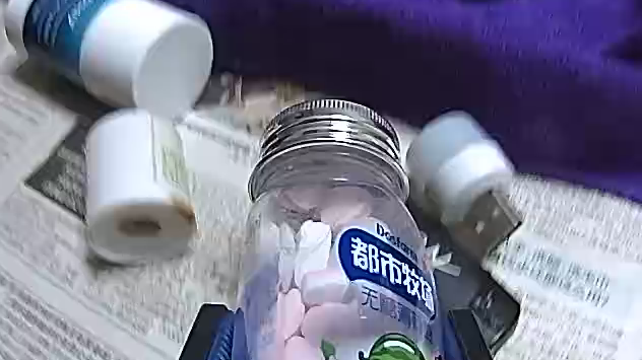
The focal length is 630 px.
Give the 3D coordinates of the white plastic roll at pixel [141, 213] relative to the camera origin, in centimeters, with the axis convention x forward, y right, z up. (15.1, -4.9, -1.1)
